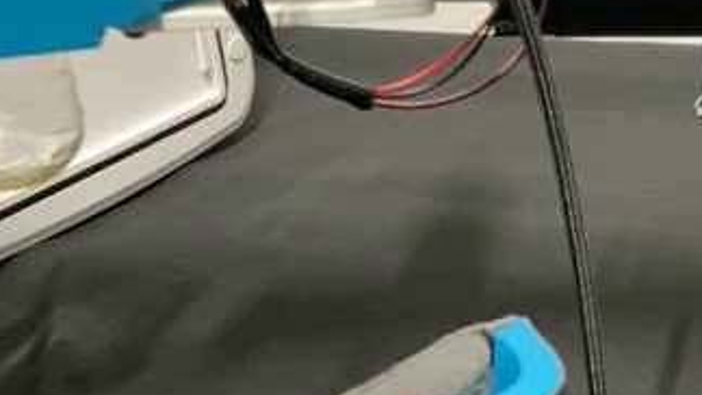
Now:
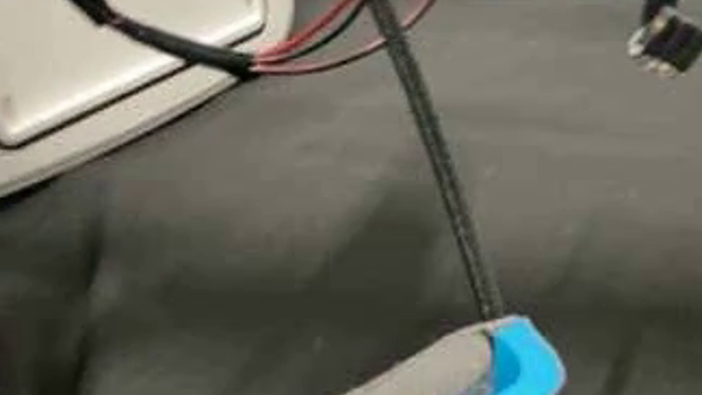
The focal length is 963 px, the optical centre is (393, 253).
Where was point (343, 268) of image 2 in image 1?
[294, 353]
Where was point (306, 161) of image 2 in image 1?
[263, 239]
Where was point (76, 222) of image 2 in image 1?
[26, 308]
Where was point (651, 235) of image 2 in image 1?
[605, 314]
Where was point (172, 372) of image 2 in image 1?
out of view
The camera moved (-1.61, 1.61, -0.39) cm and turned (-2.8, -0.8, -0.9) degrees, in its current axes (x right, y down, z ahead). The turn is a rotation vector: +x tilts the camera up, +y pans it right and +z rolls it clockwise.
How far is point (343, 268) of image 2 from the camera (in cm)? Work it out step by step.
In image 1: (294, 353)
Lens distortion: small
Corrected for the turn = (294, 353) rotated by (2.8, 0.8, 0.9) degrees = (307, 304)
Parallax in x = 307 - 343 = -36 px
Pixels from centre = 307 - 393 = -86 px
Depth = (focal length * move right - pixels from centre * move ahead) / parallax = (963 * (-1.61) - (-86) * (-0.39)) / (-36) = (-1550.43 - 33.54) / (-36) = -1583.97 / (-36) = 44.0 cm
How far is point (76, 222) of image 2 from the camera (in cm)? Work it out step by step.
In image 1: (26, 308)
Lens distortion: small
Corrected for the turn = (26, 308) rotated by (2.8, 0.8, 0.9) degrees = (41, 255)
Parallax in x = 41 - 76 = -35 px
Pixels from centre = 41 - 393 = -352 px
Depth = (focal length * move right - pixels from centre * move ahead) / parallax = (963 * (-1.61) - (-352) * (-0.39)) / (-35) = (-1550.43 - 137.28) / (-35) = -1687.71 / (-35) = 48.2 cm
